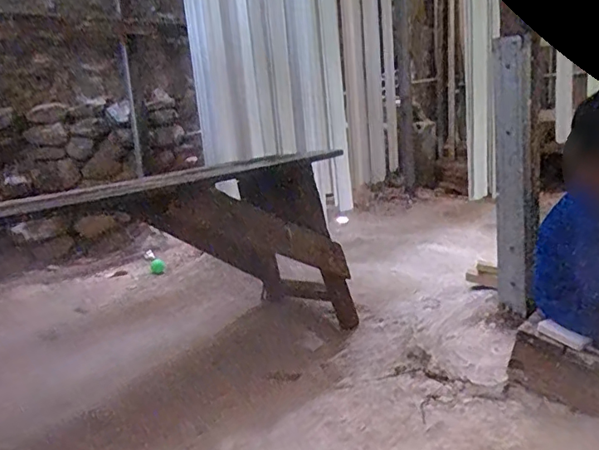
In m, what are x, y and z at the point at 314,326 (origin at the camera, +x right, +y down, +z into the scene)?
(0.049, 0.324, 1.649)

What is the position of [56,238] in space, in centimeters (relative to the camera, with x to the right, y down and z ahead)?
(-115.1, 6.5, 245.1)

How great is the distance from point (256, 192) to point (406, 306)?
61.5 centimetres

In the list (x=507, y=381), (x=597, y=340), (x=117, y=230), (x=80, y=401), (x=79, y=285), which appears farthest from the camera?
(x=117, y=230)

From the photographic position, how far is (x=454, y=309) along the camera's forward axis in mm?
1497

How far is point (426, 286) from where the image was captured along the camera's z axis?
5.882ft

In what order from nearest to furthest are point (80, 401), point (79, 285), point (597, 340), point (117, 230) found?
point (597, 340) < point (80, 401) < point (79, 285) < point (117, 230)

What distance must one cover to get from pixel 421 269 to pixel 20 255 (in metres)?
1.801

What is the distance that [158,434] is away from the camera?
1.193 metres

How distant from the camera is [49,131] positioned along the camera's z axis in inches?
101.11

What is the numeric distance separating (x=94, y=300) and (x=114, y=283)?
0.144 m

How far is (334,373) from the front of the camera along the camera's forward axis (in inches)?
54.90

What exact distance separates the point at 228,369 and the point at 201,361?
3.87 inches

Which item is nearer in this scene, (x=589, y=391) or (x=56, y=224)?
(x=589, y=391)

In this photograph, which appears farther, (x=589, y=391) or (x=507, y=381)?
(x=507, y=381)

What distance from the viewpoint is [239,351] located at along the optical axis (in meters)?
1.554

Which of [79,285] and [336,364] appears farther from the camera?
[79,285]

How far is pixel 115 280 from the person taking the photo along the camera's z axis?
226.3 cm

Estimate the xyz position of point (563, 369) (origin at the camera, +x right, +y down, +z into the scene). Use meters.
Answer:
(0.566, 0.310, 1.107)

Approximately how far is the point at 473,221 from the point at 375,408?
1.841 m

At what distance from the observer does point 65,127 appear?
266.4cm

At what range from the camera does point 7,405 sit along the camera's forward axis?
137.6 centimetres

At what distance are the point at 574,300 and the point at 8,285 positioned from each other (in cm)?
213.3
